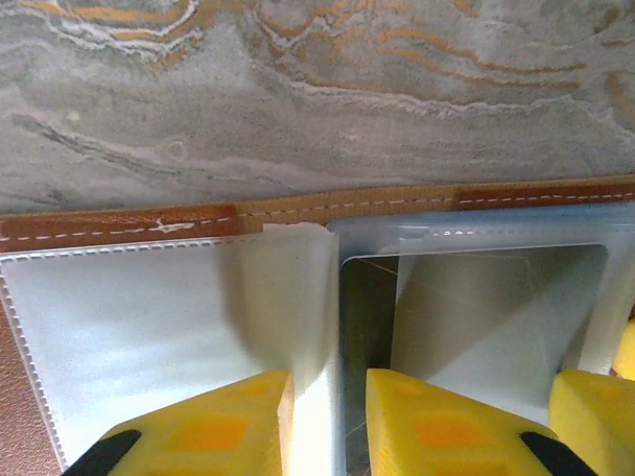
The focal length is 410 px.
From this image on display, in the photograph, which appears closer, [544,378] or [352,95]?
[352,95]

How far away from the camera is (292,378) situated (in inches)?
3.51

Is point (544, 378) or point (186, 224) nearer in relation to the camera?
point (186, 224)

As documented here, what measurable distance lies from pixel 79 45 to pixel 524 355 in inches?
4.28

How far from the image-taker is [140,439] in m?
0.062

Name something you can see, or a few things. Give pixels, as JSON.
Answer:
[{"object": "upright clear sleeve", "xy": [298, 289]}]

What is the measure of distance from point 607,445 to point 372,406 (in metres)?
0.040

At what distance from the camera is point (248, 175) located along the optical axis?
0.078 metres

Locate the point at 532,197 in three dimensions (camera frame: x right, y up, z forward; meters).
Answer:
(0.047, 0.009, 0.088)

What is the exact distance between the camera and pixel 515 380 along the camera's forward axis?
97 mm

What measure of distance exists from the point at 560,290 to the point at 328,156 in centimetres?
6.1

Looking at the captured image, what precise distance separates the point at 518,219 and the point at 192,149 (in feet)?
0.218

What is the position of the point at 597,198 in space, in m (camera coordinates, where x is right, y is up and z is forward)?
(0.064, 0.009, 0.091)

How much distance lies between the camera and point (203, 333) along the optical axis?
83 mm

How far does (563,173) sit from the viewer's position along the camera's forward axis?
0.292 ft

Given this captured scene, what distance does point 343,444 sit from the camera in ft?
0.325

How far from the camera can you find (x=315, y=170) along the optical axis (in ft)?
0.262
